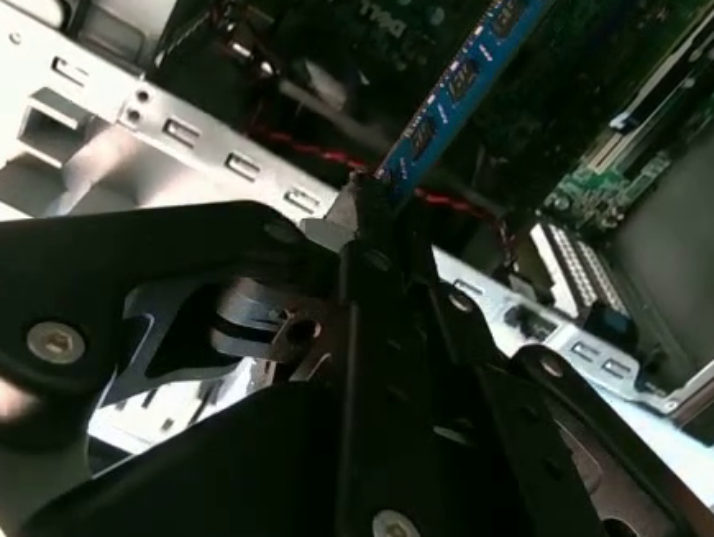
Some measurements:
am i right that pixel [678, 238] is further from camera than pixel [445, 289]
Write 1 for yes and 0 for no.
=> 1
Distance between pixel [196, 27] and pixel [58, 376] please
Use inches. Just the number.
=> 8.7
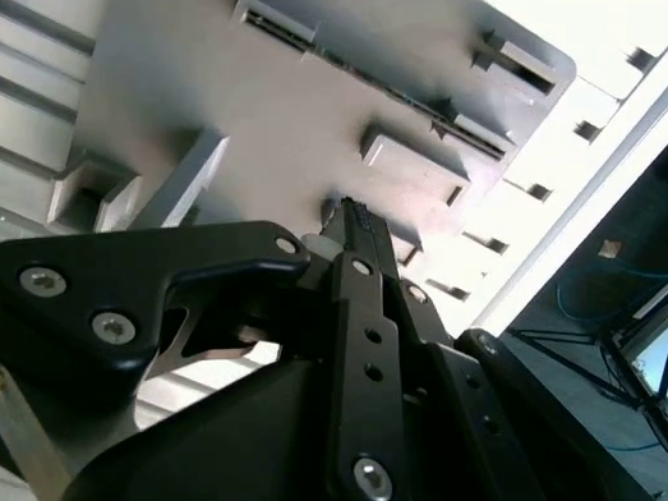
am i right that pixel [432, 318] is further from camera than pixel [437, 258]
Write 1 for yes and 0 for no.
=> 0
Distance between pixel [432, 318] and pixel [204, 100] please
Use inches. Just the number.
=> 7.4
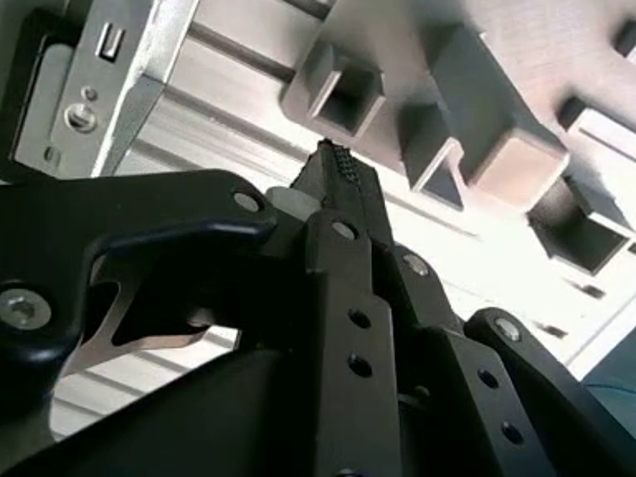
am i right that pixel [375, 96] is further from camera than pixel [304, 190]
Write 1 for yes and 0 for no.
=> 1
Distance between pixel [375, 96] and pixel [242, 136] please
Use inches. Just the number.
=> 3.7
